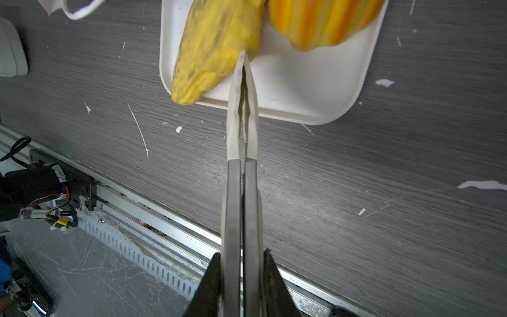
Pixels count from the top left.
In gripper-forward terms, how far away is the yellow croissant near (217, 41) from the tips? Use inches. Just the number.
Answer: 4.4
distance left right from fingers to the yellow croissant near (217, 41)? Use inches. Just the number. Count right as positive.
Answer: -0.7
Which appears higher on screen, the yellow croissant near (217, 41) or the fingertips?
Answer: the yellow croissant near (217, 41)
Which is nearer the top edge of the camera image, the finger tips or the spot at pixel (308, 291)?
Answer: the finger tips
